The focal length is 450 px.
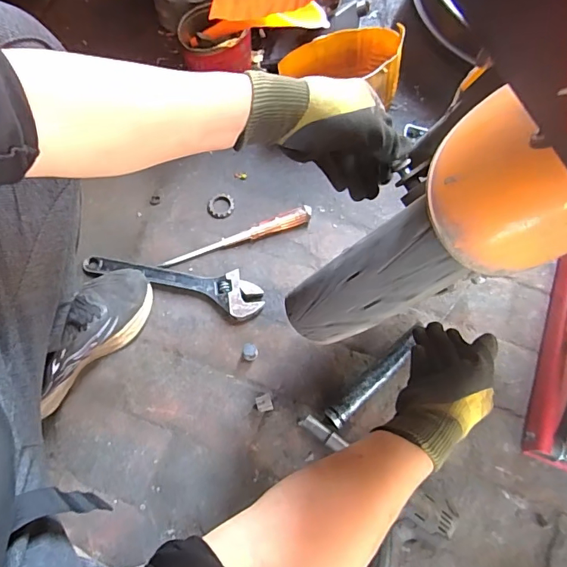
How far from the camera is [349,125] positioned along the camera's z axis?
39.9cm

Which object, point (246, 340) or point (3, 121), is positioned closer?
point (3, 121)

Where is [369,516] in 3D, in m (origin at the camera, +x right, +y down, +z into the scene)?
(0.064, 0.172, 0.332)

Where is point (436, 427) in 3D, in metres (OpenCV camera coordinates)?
(0.144, 0.136, 0.422)

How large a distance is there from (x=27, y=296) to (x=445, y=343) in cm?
44.0

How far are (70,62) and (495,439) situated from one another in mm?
665

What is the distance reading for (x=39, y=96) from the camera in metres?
0.302

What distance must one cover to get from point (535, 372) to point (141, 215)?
2.186 ft

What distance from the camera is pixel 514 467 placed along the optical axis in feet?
2.021

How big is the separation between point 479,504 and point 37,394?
1.847ft

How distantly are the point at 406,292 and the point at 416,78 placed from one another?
703mm

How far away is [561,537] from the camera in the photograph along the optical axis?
0.590 metres

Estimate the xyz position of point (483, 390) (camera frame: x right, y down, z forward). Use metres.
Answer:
(0.207, 0.110, 0.464)

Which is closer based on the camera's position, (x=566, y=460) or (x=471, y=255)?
(x=471, y=255)

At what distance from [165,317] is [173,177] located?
26.0 cm

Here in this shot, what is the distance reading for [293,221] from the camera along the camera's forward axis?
0.729 metres

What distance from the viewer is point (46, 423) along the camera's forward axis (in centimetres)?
62.5

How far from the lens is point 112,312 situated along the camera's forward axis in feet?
2.057

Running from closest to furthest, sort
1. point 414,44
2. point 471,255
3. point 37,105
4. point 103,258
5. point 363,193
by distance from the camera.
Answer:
point 471,255 → point 37,105 → point 363,193 → point 103,258 → point 414,44

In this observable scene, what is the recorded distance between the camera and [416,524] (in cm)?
53.3

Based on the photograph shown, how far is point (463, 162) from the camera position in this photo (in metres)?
0.257

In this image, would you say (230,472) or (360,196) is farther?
(230,472)

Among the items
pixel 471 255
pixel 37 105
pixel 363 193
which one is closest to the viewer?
pixel 471 255
